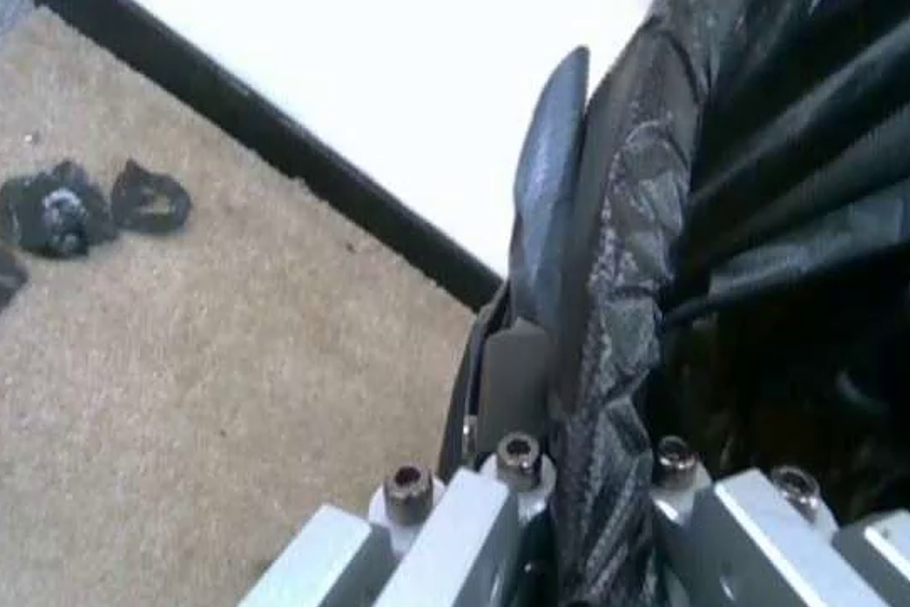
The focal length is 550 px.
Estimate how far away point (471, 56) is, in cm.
51.4
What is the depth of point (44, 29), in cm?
52.4
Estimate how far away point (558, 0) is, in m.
0.477
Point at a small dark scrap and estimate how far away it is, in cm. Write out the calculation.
Location: (152, 206)
Endpoints: (138, 231), (162, 174)
Size in pixels = sqrt((162 - 138)^2 + (231 - 174)^2) = 62 px
Actual size: about 5.3 cm
Distance from the camera = focal length * actual size / size in pixels = 550 * 5.3 / 62 = 47.0 cm
